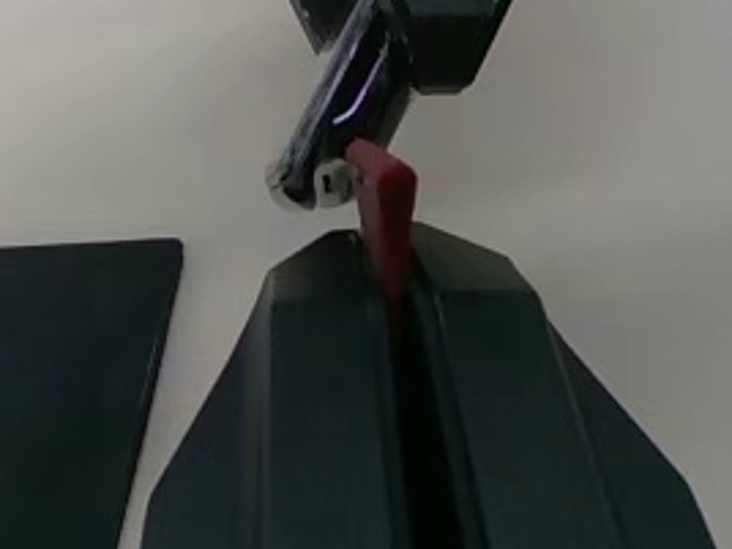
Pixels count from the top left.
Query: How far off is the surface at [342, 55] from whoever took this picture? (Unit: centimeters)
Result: 11.3 cm or so.
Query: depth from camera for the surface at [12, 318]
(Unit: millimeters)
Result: Depth: 229 mm.
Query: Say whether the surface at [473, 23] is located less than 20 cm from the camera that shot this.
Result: Yes.
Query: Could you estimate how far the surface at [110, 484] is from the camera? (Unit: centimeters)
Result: 20.4 cm.
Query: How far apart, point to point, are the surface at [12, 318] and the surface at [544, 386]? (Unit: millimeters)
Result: approx 179 mm
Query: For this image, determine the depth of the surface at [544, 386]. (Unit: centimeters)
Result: Approximately 7.2 cm.
